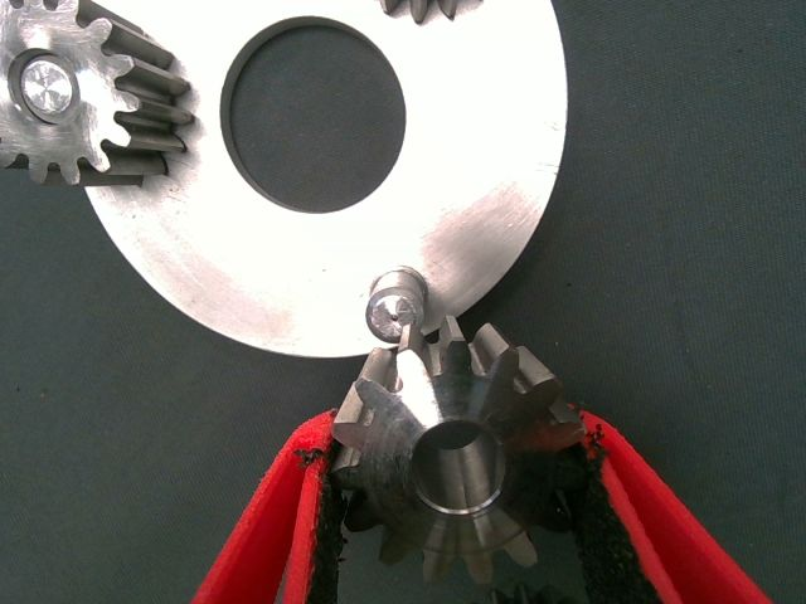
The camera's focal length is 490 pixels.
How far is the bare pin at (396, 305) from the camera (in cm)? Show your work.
True span ≈ 1.3 cm
Endpoints: (369, 299), (423, 311)
Span in pixels = sqrt((423 - 369)^2 + (311 - 299)^2) = 55 px
Distance from the camera = focal length * true span / span in pixels = 490 * 1.3 / 55 = 11.6 cm
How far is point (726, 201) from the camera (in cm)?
14.3
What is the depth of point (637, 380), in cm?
15.7
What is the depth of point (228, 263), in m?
0.141
